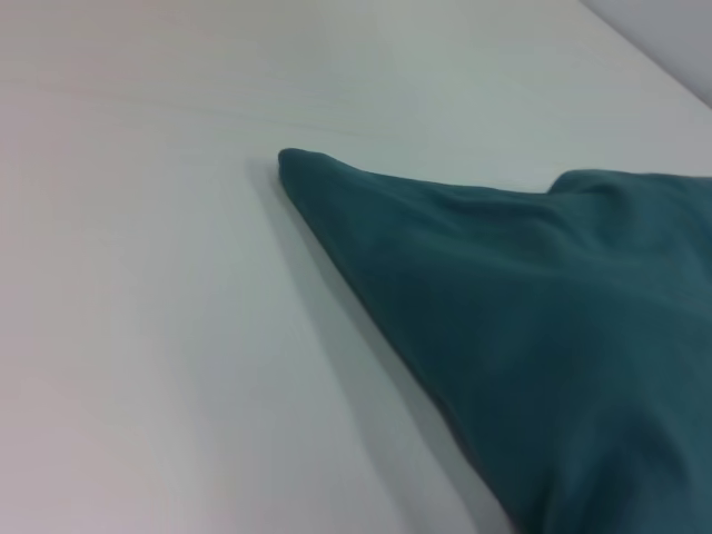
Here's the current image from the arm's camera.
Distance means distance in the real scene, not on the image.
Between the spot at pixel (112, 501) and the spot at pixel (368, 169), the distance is twenty-three centimetres.
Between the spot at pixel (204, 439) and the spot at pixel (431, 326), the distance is ten centimetres.
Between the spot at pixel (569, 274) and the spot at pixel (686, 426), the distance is seven centimetres.
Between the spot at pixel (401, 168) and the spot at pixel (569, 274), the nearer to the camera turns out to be the spot at pixel (569, 274).
